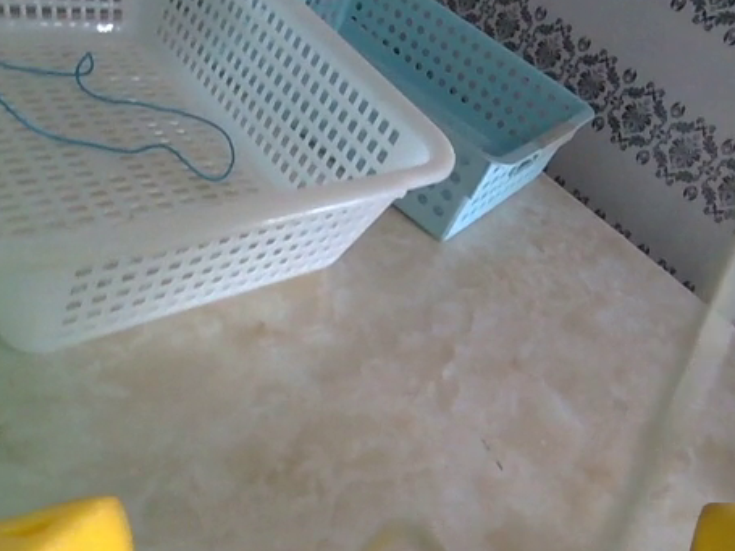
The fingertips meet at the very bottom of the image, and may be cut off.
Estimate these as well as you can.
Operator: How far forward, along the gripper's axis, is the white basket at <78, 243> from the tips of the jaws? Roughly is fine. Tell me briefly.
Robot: Looks like 13 cm.
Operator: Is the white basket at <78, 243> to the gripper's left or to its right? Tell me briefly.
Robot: My answer: left.
